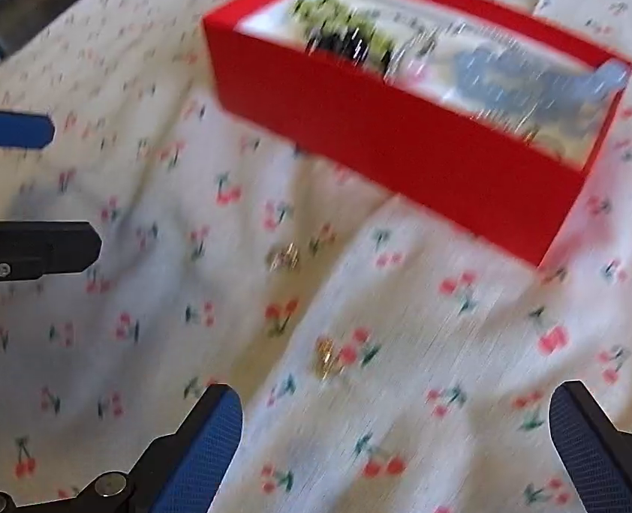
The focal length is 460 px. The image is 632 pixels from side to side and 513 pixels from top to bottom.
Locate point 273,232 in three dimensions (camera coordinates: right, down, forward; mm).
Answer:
(-18, -10, 194)

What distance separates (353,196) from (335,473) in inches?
4.43

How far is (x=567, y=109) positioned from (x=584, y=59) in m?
0.044

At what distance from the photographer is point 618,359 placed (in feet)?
0.456

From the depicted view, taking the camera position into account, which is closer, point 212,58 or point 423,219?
point 423,219

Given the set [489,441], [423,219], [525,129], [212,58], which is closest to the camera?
[489,441]

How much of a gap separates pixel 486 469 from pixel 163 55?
1.010 feet

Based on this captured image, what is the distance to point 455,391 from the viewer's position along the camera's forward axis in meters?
0.146

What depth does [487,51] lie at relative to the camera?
7.21 inches

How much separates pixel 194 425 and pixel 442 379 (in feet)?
0.295

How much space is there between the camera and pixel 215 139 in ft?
0.739

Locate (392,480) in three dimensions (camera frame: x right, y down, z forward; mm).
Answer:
(22, 72, 135)

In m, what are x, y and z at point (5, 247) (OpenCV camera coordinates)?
(-0.099, -0.003, 0.122)

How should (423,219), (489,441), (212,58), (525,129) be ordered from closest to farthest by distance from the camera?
(489,441)
(525,129)
(423,219)
(212,58)

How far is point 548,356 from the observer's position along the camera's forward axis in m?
0.145

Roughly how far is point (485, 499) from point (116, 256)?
17.8 cm

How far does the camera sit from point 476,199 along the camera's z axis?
0.537 feet

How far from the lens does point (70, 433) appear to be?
15.7 cm

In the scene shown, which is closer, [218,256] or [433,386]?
[433,386]

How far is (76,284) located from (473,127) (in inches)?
7.04

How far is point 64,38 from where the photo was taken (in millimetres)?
381

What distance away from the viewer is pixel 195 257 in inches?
7.57

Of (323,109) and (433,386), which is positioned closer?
(433,386)
